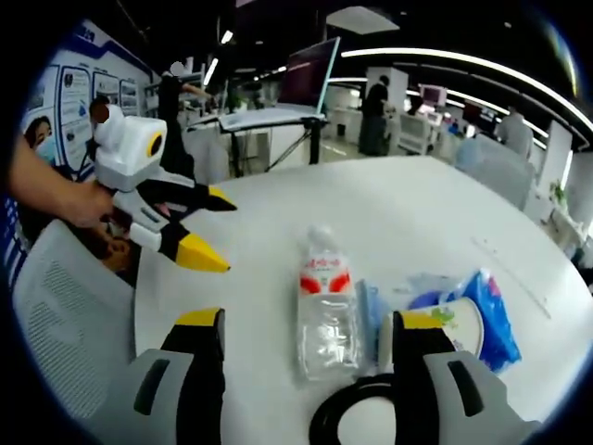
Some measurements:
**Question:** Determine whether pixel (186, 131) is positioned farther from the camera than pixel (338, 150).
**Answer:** nope

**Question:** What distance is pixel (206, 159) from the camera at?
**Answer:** It's roughly 1.45 m from the lens.

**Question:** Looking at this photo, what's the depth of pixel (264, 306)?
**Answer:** About 0.20 m.

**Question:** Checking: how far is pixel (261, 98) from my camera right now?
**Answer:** Depth: 4.17 m.

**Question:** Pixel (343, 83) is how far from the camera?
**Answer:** Depth: 4.17 m.

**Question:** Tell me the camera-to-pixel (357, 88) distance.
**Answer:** It's 3.96 m away.

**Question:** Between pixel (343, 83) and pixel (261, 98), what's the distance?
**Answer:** Somewhere around 2.19 m.

